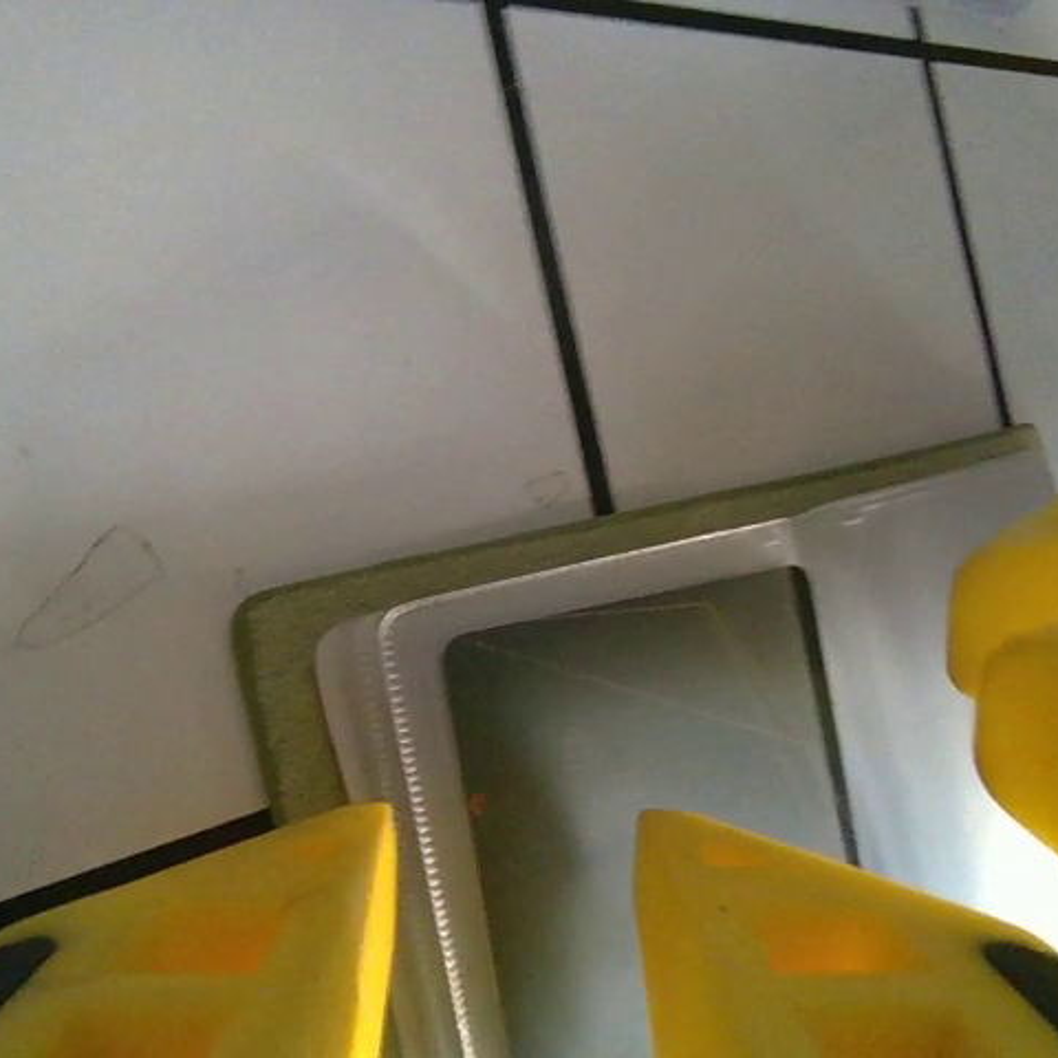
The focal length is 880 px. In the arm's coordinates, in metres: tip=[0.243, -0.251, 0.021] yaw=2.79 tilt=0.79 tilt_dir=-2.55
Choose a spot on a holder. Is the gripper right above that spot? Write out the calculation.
Holder: pixel (283, 695)
Spot straight below the gripper: (476, 837)
Gap right in the picture ≈ -0.022 m
Gap up in the picture ≈ 0.016 m
Picture right, in the arm's axes = (cos(yaw), sin(yaw)) = (cos(2.79), sin(2.79)) = (-0.939, 0.344)
Picture up, in the arm's axes = (-sin(yaw), cos(yaw)) = (-0.344, -0.939)
Move = gap right × picture right + gap up × picture up = -0.022 × (-0.939, 0.344) + 0.016 × (-0.344, -0.939) = (0.015, -0.023) m
Goal = tip + move = (0.243, -0.251) + (0.015, -0.023) = (0.258, -0.274) m
Distance to move = √(0.015² + (-0.023)²) = 0.027 m
Lined up (within 0.02 m)? 0.027 ≥ 0.02, so no
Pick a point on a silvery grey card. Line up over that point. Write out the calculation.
Silvery grey card: pixel (660, 728)
Spot straight below the gripper: (476, 837)
Gap right in the picture ≈ 0.026 m
Gap up in the picture ≈ 0.012 m
Picture right, in the arm's axes = (cos(yaw), sin(yaw)) = (cos(2.79), sin(2.79)) = (-0.939, 0.344)
Picture up, in the arm's axes = (-sin(yaw), cos(yaw)) = (-0.344, -0.939)
Move = gap right × picture right + gap up × picture up = 0.026 × (-0.939, 0.344) + 0.012 × (-0.344, -0.939) = (-0.029, -0.002) m
Goal = tip + move = (0.243, -0.251) + (-0.029, -0.002) = (0.214, -0.253) m
Distance to move = √((-0.029)² + (-0.002)²) = 0.029 m
Lined up before the move (within 0.02 m)? 0.029 ≥ 0.02, so no
